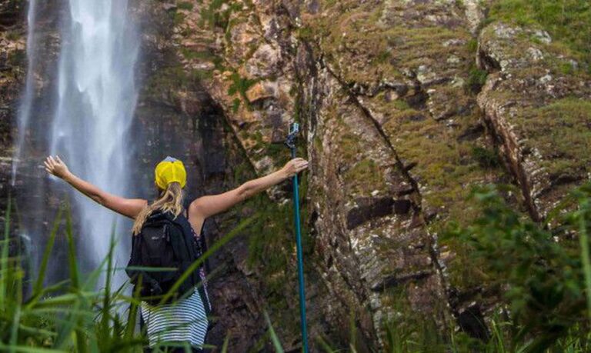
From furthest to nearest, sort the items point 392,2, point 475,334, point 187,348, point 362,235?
point 392,2, point 362,235, point 475,334, point 187,348

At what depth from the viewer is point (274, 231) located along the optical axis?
1584 cm

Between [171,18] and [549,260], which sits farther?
[171,18]

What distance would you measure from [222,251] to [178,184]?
11.5 m

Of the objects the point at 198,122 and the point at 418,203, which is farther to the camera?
the point at 198,122

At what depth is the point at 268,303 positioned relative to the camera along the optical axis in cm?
1521

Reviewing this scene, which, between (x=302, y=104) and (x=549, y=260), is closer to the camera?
(x=549, y=260)

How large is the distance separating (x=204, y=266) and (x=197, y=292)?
33cm

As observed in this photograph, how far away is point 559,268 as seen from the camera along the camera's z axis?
235 centimetres

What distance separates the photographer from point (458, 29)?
1290 cm

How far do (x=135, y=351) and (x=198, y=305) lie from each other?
2.04 meters

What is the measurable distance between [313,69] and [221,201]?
9.77 meters

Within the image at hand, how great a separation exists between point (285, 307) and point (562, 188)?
687cm

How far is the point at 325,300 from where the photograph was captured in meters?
14.0

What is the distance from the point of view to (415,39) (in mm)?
12805

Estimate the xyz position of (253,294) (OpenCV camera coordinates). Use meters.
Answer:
(-0.77, 2.17, 15.69)

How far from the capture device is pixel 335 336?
13.7 m

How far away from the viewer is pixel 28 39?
1873 centimetres

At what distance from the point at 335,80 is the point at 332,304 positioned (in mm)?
3572

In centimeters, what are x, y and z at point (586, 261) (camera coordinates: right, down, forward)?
(64, 19, 188)

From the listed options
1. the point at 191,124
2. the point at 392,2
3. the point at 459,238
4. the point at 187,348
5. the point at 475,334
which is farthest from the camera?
the point at 191,124

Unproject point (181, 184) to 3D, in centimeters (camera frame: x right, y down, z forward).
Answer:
(-70, 5, 521)

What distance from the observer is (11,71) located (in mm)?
18188
